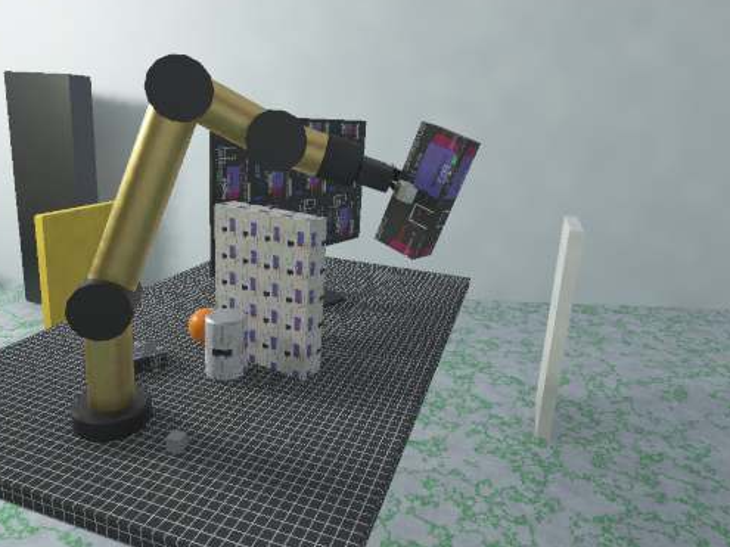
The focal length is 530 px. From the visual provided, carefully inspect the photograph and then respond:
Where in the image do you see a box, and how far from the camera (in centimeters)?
[273,282], 93.2 centimeters

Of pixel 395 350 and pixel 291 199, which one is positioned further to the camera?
pixel 291 199

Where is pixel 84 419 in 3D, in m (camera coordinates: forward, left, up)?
(0.736, 0.388, -0.201)

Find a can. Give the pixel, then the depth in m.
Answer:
[226,344], 0.903 m

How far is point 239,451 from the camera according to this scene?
0.75m

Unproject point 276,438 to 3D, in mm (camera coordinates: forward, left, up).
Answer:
(782, 130, -240)

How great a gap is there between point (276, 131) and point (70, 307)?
0.35 m

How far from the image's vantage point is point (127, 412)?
0.76 metres

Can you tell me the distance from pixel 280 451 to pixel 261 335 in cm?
27.0

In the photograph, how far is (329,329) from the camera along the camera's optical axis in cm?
117.2

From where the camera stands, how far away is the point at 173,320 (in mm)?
1161

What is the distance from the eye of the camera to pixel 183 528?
610 mm

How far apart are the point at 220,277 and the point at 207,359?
0.16 metres

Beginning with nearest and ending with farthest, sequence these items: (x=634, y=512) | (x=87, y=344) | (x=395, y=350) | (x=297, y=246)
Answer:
(x=87, y=344)
(x=297, y=246)
(x=395, y=350)
(x=634, y=512)

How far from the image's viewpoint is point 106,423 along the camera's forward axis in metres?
0.73

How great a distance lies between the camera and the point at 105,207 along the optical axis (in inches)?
91.15

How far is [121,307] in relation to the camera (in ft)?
2.30

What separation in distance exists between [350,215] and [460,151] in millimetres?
717

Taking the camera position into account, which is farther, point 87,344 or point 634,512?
point 634,512
